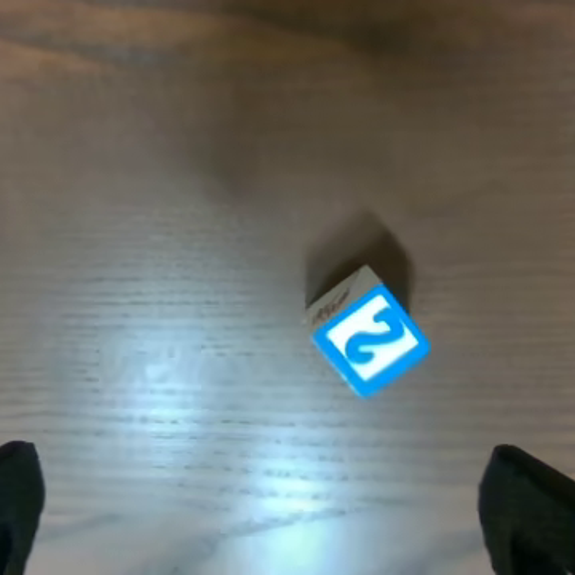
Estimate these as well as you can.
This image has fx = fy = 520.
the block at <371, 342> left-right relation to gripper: right
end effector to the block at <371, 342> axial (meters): 0.075
